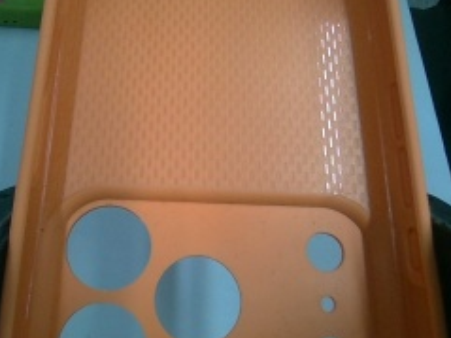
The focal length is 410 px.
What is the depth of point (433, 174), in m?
0.197
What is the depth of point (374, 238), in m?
0.087
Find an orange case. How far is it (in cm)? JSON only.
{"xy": [219, 121], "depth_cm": 9.4}
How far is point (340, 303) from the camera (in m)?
0.083
